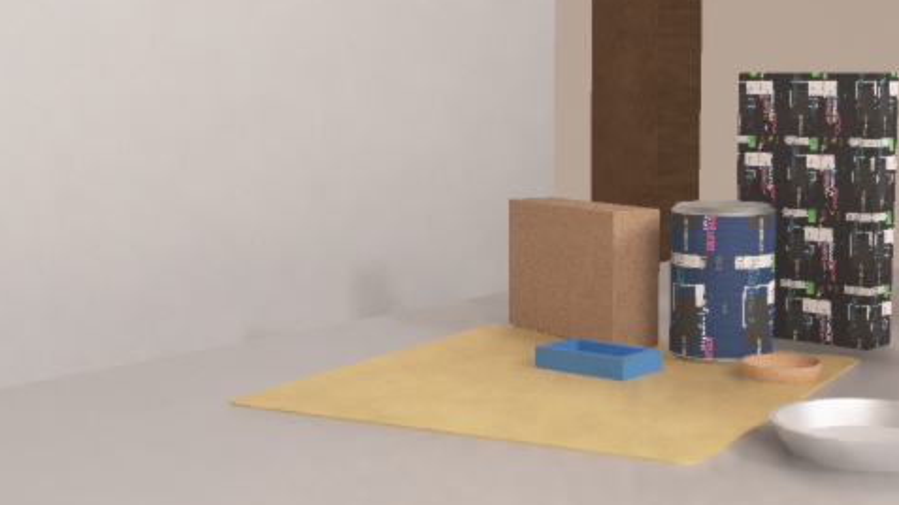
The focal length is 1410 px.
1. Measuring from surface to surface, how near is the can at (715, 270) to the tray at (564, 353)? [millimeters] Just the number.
34
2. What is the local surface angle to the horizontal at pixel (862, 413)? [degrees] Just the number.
57
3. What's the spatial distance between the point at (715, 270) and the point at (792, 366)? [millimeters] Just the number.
84
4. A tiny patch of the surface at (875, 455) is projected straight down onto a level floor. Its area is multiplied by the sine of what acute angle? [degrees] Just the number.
32
